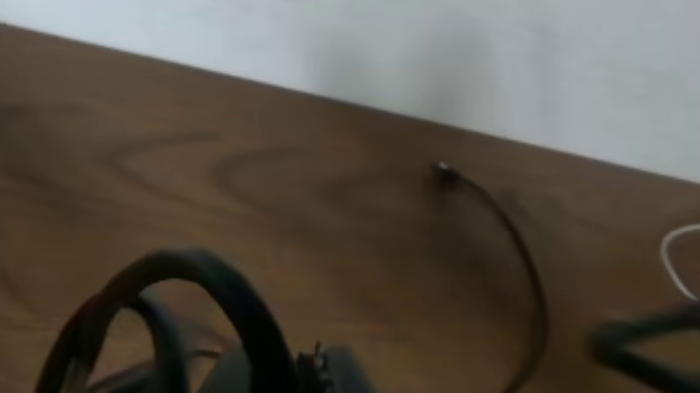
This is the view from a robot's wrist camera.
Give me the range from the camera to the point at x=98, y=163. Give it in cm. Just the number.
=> 50.9
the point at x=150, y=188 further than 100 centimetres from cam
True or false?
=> False.
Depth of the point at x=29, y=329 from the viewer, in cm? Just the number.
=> 43.1
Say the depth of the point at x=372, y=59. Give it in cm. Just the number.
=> 64.0
